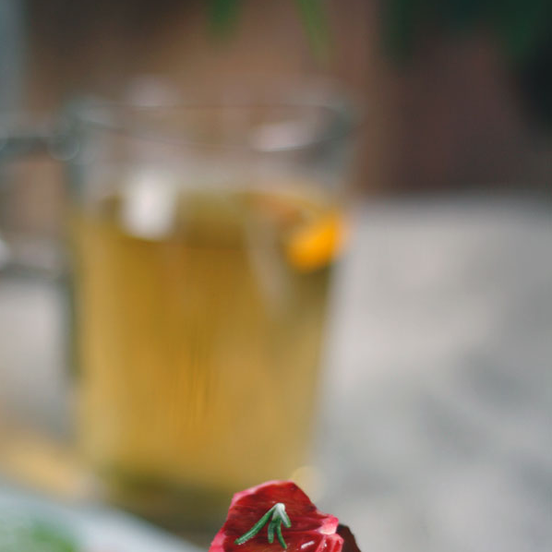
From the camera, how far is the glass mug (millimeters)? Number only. 510
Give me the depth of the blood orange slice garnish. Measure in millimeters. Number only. 352
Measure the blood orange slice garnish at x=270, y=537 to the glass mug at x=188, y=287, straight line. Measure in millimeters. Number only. 171
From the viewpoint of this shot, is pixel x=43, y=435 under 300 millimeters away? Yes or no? no
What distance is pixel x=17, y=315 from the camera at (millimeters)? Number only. 744
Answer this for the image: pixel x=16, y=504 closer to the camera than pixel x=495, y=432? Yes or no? yes
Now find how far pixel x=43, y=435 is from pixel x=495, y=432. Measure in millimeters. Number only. 150
